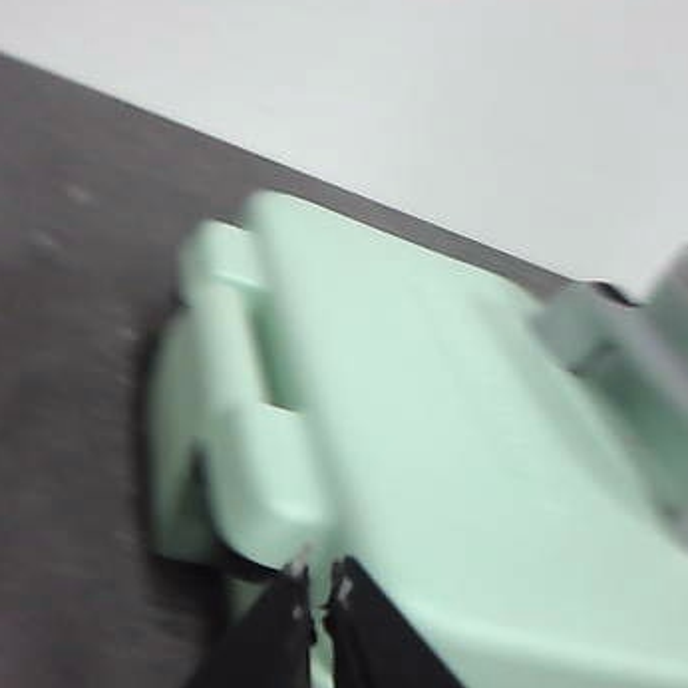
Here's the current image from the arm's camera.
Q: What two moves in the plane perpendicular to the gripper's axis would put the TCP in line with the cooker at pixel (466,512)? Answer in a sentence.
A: The gripper should go 41 millimeters to the right and 59 millimeters down.
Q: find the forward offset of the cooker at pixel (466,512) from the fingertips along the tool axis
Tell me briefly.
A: Around 127 millimeters to go.
